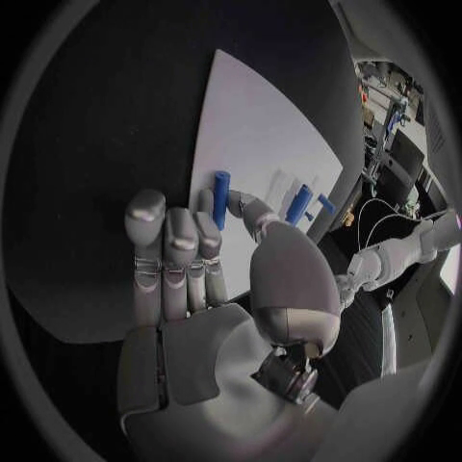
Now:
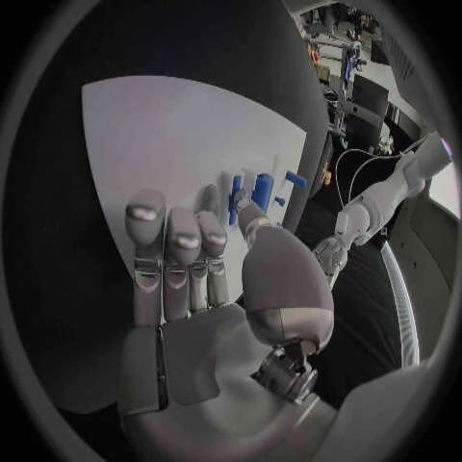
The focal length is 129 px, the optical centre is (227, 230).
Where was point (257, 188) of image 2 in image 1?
[300, 194]
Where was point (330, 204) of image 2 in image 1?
[346, 246]
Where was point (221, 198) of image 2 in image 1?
[272, 193]
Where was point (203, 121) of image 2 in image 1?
[279, 125]
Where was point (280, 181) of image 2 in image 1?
[313, 200]
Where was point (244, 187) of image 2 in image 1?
[290, 189]
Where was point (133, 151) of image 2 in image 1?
[231, 120]
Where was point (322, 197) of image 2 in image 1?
[339, 238]
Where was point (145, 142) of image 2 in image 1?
[241, 119]
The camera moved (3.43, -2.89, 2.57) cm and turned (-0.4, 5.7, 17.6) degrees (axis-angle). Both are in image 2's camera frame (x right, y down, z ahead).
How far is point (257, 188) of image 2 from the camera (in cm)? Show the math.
In image 1: (300, 194)
Lens distortion: too large to triangulate
Estimated depth ≈ 15.0 cm
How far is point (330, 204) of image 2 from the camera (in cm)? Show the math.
In image 1: (346, 246)
Lens distortion: too large to triangulate
Estimated depth ≈ 230.2 cm
